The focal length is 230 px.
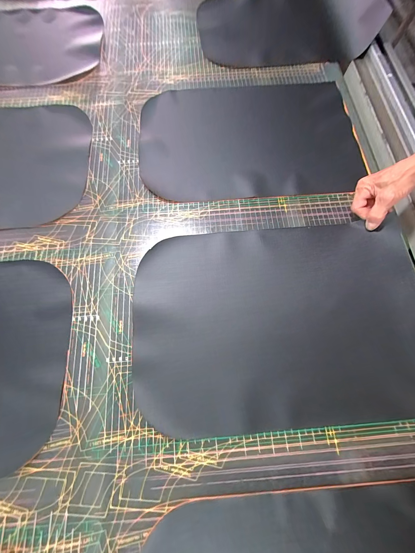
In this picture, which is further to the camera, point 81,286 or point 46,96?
point 46,96

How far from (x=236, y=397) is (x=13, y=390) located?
337 millimetres

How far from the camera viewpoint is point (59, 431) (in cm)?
32.7

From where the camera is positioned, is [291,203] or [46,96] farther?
[46,96]

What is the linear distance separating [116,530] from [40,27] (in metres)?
1.119

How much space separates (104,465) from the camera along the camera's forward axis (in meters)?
0.316

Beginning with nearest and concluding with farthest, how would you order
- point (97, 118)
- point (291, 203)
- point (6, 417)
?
point (6, 417)
point (291, 203)
point (97, 118)

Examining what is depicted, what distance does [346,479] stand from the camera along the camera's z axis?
31.3 centimetres

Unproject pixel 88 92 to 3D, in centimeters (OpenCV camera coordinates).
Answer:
(-28.4, -44.0, 54.1)

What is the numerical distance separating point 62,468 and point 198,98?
740mm

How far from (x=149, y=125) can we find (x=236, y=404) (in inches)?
23.12

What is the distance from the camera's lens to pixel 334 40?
619mm

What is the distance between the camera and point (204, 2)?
2.034 feet

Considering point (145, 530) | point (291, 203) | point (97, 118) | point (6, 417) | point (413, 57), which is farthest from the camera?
point (413, 57)

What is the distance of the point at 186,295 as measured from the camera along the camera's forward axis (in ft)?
1.285

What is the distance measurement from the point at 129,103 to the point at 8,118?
0.277 m

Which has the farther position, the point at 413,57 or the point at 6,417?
the point at 413,57

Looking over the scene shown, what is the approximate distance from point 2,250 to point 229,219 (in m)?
0.424

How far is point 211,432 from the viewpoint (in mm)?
326

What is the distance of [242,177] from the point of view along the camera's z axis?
47.9 cm

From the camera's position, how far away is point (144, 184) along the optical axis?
1.514 ft

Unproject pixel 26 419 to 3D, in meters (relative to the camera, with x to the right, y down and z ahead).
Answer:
(-0.263, 0.208, 0.329)

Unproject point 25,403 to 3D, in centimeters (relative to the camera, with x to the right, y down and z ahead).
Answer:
(-27.0, 18.9, 33.7)
